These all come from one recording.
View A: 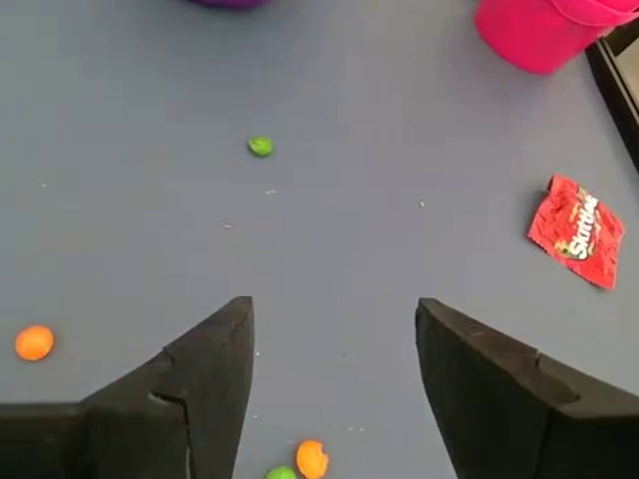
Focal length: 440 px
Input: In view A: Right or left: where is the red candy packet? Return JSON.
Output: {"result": "right"}
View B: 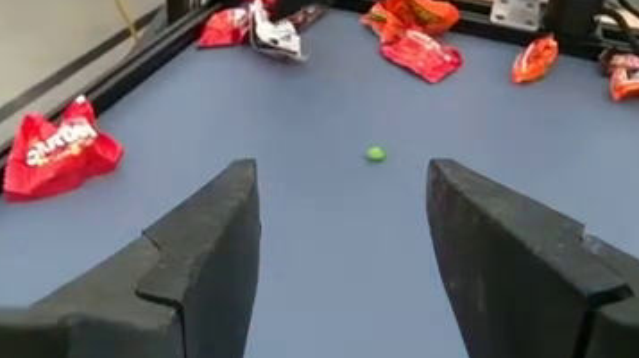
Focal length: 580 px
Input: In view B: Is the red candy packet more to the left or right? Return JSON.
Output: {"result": "left"}
